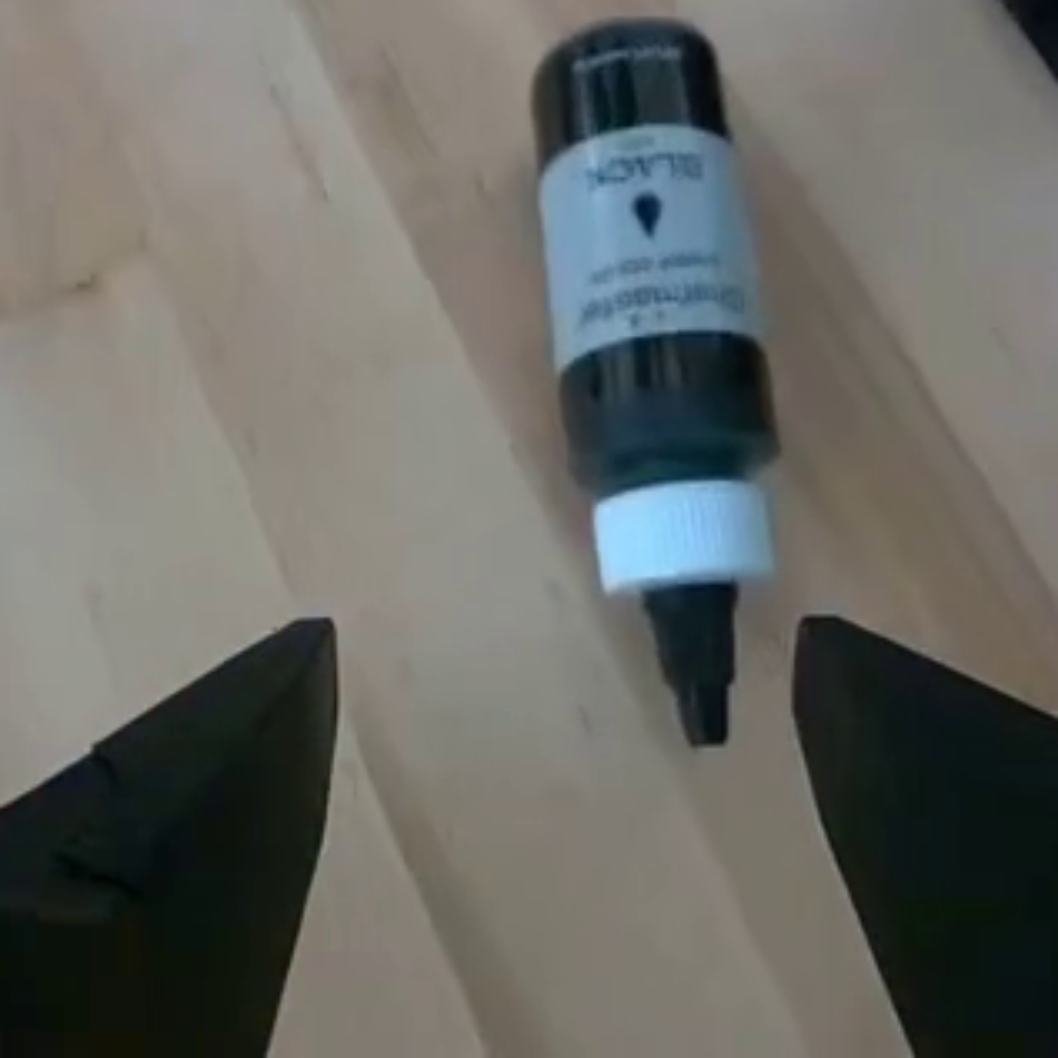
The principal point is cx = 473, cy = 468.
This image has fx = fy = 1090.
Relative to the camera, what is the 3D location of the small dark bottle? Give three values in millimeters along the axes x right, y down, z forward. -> 28, -30, 171
